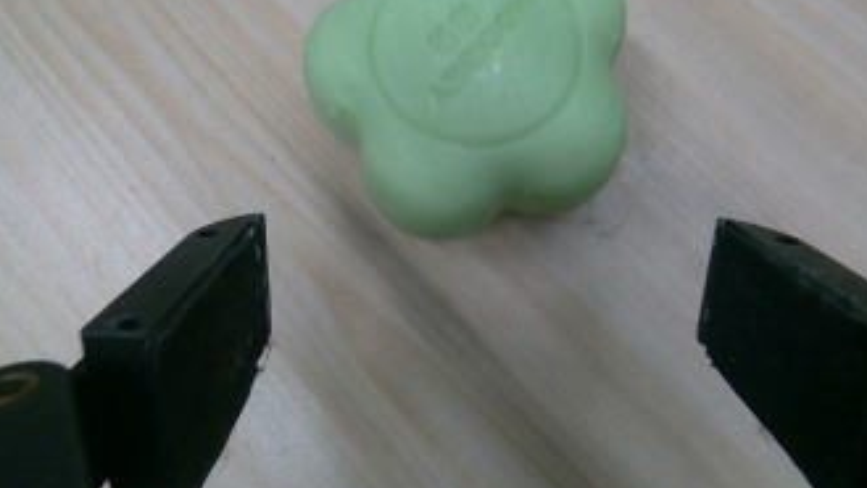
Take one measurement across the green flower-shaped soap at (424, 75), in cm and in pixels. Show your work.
Actual size ≈ 5.7 cm
Edges: (306, 78), (609, 71)
Apparent size = √((609 − 306)² + (78 − 71)²) = 303 px
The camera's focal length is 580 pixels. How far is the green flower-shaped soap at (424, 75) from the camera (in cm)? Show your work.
Depth = focal length × actual size / apparent size = 580 × 5.7 / 303 = 10.9 cm
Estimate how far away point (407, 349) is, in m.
0.129
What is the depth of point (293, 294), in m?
0.131
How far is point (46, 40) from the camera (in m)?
0.144
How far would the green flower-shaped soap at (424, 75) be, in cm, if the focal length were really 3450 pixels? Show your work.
Depth = focal length × actual size / apparent size = 3450 × 5.7 / 303 = 64.9 cm
